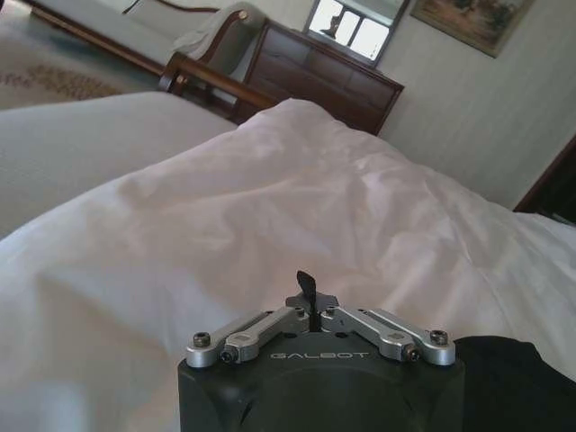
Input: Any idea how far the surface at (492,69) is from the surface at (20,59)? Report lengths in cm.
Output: Close to 350.6cm.
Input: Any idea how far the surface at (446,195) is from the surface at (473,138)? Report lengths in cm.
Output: Close to 258.8cm.
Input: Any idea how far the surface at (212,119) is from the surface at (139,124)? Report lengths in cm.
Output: Close to 38.4cm.
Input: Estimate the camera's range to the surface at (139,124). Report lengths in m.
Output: Looks like 0.968m.
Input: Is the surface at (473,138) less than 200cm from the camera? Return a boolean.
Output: False
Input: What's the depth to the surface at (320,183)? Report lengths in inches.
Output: I'd estimate 23.5in.
